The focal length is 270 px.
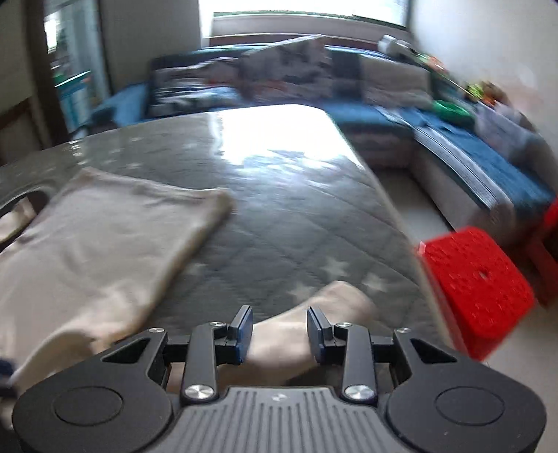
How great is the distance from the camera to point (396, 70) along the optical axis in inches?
65.65

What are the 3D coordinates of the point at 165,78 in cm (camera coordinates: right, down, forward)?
(-76.6, -102.7, 155.6)

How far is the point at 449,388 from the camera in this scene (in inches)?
1.99

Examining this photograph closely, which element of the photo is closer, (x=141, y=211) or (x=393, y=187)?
(x=141, y=211)

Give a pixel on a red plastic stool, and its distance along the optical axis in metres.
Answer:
(474, 279), 0.457 metres

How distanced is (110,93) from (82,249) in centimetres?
216.5

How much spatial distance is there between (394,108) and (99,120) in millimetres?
1807

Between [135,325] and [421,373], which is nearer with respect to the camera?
[421,373]

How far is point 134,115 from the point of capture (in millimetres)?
1377

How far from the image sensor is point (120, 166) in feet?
1.272

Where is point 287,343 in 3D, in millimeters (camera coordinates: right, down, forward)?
(4, 59, 129)

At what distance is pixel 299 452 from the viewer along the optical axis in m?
0.040

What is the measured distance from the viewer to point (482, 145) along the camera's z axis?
50.29 inches

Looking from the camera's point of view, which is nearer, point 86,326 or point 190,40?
point 86,326

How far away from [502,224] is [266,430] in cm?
132.5

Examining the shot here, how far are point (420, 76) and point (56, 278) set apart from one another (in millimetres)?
2318

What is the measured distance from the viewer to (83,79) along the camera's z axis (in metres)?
2.395

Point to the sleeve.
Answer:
(340, 304)

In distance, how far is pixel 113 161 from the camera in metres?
0.403
